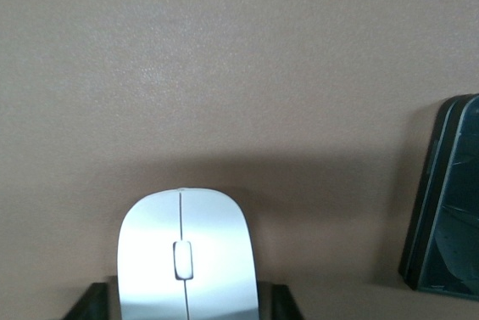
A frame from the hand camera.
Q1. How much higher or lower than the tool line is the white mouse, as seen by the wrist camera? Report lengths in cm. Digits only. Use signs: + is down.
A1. -2.0

